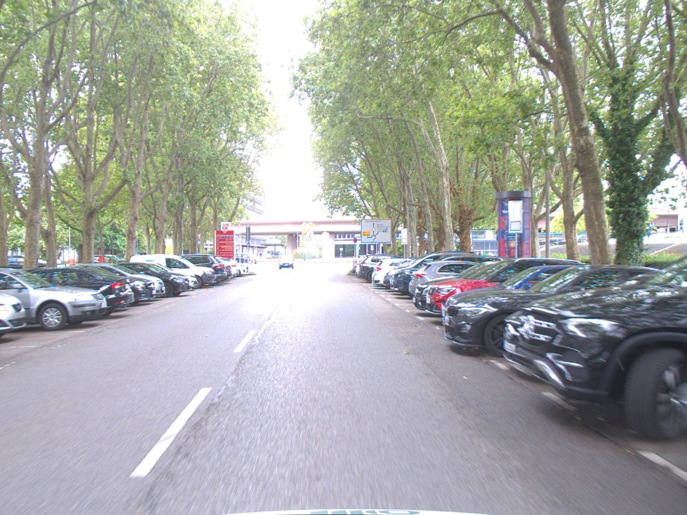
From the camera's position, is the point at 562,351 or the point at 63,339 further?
the point at 63,339

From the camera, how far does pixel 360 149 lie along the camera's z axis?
63803mm

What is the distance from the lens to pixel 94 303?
1605 centimetres

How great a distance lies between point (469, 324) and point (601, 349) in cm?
490

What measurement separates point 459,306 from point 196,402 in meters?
5.45

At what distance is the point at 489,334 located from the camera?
10855mm

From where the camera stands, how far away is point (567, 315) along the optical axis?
635 centimetres

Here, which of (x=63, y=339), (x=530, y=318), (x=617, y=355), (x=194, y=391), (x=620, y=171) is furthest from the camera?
(x=620, y=171)

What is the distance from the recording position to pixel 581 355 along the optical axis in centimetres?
621

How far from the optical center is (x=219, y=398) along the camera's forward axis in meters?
7.49

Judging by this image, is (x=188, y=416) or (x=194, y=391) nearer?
(x=188, y=416)

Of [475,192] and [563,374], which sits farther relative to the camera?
[475,192]

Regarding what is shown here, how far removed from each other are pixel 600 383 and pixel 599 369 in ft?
0.39

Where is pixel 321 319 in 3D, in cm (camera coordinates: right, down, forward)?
(-54, 143, 1676)

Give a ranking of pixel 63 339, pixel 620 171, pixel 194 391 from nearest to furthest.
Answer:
pixel 194 391
pixel 63 339
pixel 620 171

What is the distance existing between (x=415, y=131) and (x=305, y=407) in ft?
149

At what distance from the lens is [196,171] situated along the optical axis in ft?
157

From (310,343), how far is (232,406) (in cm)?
514

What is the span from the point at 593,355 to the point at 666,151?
98.9ft

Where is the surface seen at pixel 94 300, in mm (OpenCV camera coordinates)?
(-5852, 969, 16183)

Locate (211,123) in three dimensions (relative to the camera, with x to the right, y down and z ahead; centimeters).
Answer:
(-883, -852, 4613)

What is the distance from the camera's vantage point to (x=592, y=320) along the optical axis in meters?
6.30

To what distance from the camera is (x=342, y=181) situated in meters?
66.4
